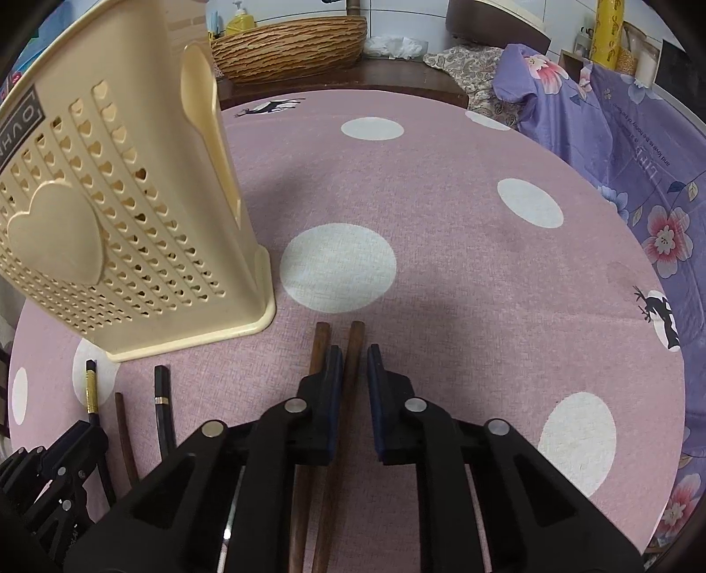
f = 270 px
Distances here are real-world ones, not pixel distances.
Between the spot at pixel (383, 339) and the spot at pixel (492, 413), how far is it?

6.9 centimeters.

At what distance from the camera does the spot at pixel (383, 339) appear?

13.6 centimeters.

How far does the spot at pixel (495, 367) lie from the point of view of this shot?

12.3 centimeters.

Estimate the distance between the camera and the spot at pixel (371, 68).

48.8 centimeters.

